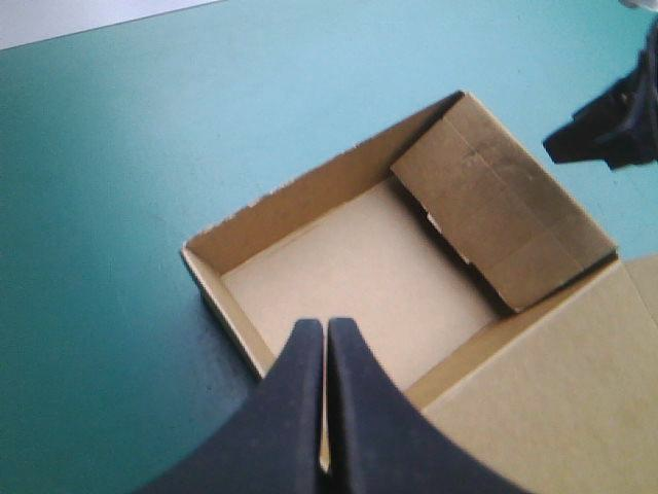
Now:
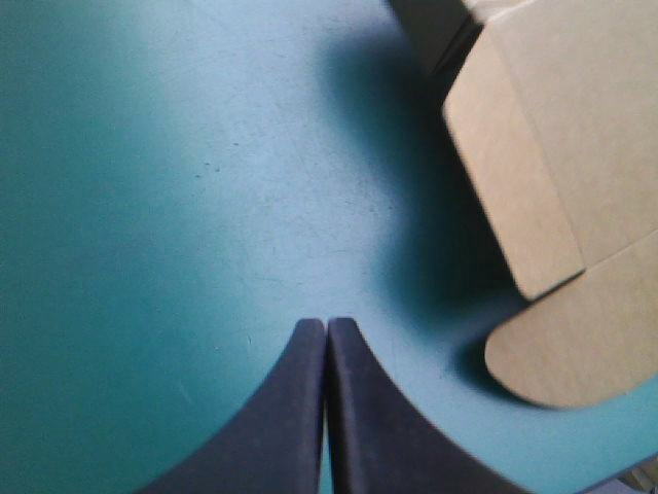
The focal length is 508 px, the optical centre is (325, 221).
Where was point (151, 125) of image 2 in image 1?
[124, 377]
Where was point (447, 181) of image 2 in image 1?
hidden
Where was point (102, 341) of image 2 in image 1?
out of view
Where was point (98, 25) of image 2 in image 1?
[67, 264]
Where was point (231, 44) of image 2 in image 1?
hidden
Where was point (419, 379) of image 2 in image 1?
out of view
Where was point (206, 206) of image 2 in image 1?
hidden
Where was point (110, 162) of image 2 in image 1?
[83, 426]
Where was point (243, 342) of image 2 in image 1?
out of view
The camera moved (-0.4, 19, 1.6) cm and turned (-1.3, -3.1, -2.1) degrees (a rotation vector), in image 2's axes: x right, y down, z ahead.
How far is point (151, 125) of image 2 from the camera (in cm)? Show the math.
Match in image 1: (124, 377)
Lens distortion: small
Corrected for the turn = (124, 377) rotated by (1.3, 3.1, 2.1) degrees = (151, 355)
Disparity in y = 355 − 125 = 230 px
Pixels from centre = 355 − 221 = 134 px
Depth = (focal length × move down − pixels from centre × move ahead) ÷ disparity = (508 × 19 − 134 × 1.6) ÷ 230 = (9652 − 214.4) ÷ 230 = 9437.6 ÷ 230 = 41.0 cm
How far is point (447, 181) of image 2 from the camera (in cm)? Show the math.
Match in image 1: hidden, so can't triangulate
Depth ≈ 40.7 cm
